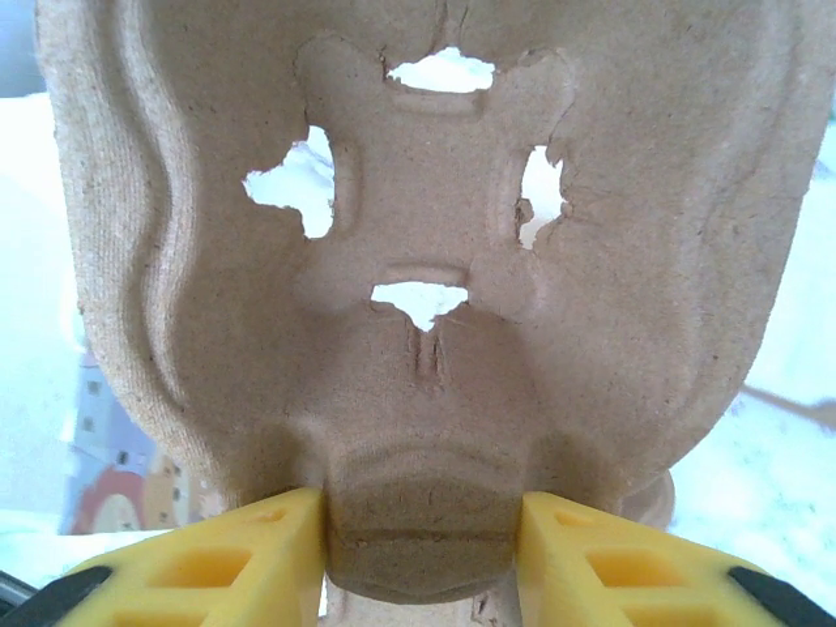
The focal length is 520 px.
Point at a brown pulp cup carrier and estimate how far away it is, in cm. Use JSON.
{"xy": [418, 261], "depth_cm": 10.8}
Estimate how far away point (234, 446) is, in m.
0.087
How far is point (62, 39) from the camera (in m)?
0.063
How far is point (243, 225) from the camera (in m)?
0.086
